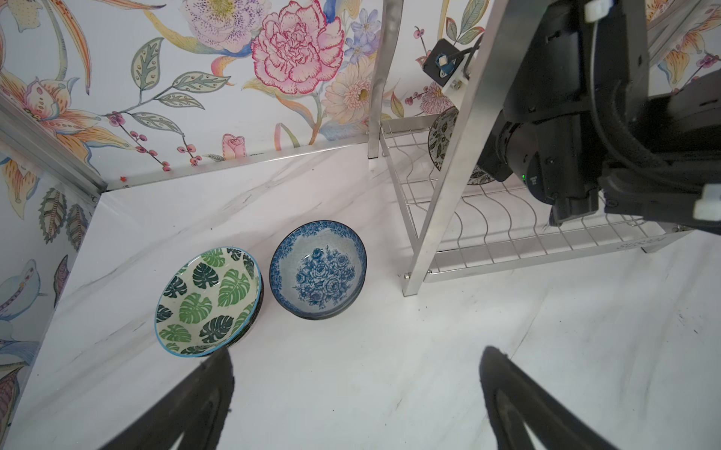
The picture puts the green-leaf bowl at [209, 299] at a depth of 332 mm.
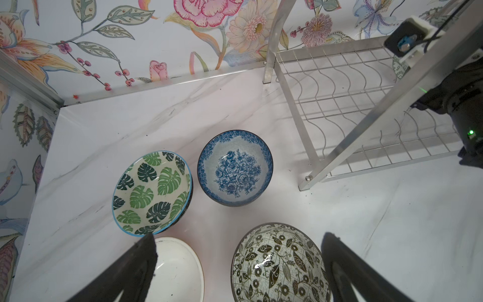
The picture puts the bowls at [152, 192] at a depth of 293 mm.
